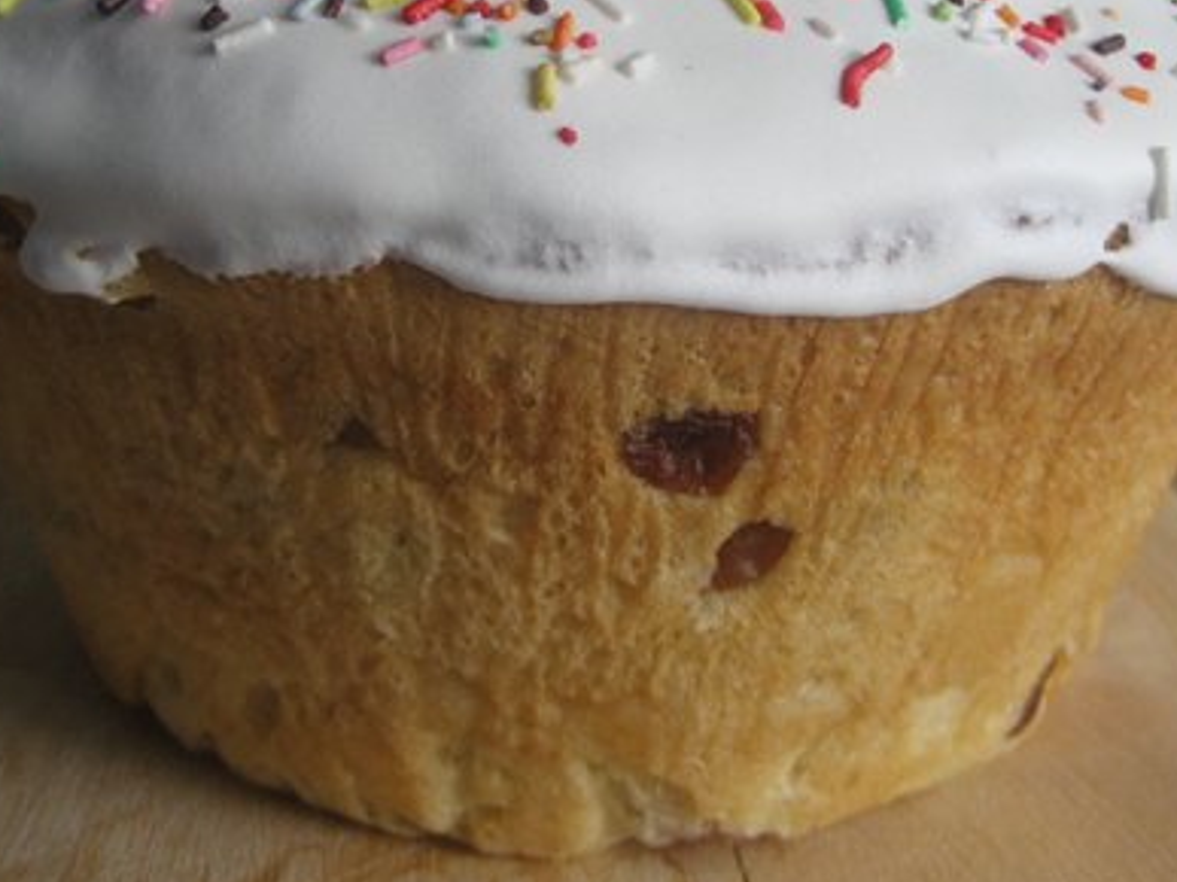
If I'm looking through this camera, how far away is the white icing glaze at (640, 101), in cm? Close to 27 cm.
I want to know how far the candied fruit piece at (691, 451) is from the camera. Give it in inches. Maybe 11 in.
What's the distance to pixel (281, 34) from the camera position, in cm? Around 27 cm.
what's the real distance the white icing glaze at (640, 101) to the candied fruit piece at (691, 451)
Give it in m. Looks like 0.04 m.
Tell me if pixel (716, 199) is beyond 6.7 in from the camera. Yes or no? Yes
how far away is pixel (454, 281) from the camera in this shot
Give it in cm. Roughly 27 cm from the viewpoint.
